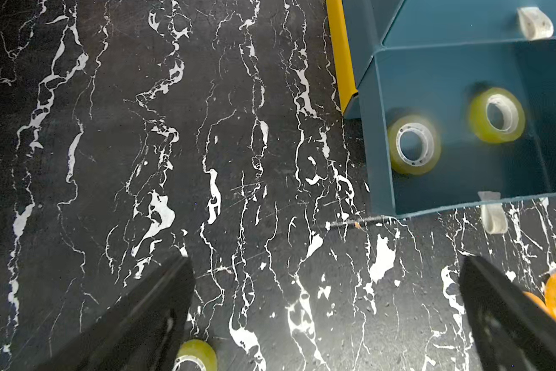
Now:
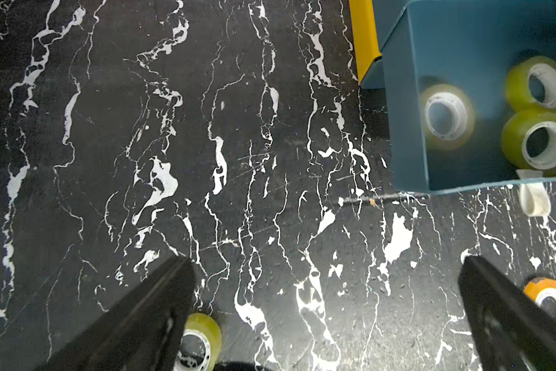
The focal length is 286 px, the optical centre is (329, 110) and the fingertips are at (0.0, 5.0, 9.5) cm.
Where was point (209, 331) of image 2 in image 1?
[205, 357]
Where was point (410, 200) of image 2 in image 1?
[392, 221]
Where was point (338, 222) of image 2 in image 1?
[326, 245]
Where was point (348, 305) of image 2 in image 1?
[336, 325]
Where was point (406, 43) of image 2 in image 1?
[374, 85]
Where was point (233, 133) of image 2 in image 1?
[226, 165]
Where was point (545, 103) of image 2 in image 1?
[503, 128]
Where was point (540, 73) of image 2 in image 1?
[497, 102]
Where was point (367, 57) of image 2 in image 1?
[347, 91]
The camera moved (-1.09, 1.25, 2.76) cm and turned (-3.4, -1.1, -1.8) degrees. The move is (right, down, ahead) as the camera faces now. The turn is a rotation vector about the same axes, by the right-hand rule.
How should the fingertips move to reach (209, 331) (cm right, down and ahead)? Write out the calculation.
In image 1: (205, 357)
Lens distortion: small
Corrected for the turn = (205, 357) rotated by (3.4, 1.1, 1.8) degrees = (210, 323)
Parallax in y = 323 - 331 = -8 px, too small to triangulate
Estimated depth ≈ 23.7 cm
Right of the camera ≈ -9.9 cm
Down from the camera ≈ 17.2 cm
From the fingertips = (right, down, depth) - fingertips = (-9.9, 17.2, 23.7) - (0.0, 5.0, 9.5) = (-9.9, 12.2, 14.2) cm
Between the fingers? no
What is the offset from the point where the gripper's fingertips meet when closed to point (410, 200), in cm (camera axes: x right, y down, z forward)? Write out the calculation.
In image 1: (392, 221)
Lens distortion: small
Corrected for the turn = (392, 221) rotated by (3.4, 1.1, 1.8) degrees = (393, 204)
Parallax in x = 393 - 410 = -17 px
Pixels from centre = 393 - 329 = 64 px
Depth = (focal length · move right - pixels from centre · move ahead) / parallax = (286 · (-1.09) - 64 · 2.76) / (-17) = (-311.74 - 176.64) / (-17) = -488.38 / (-17) = 28.7 cm
Right of the camera ≈ 8.2 cm
Down from the camera ≈ 8.5 cm
From the fingertips = (right, down, depth) - fingertips = (8.2, 8.5, 28.7) - (0.0, 5.0, 9.5) = (8.2, 3.5, 19.2) cm
Between the fingers? no
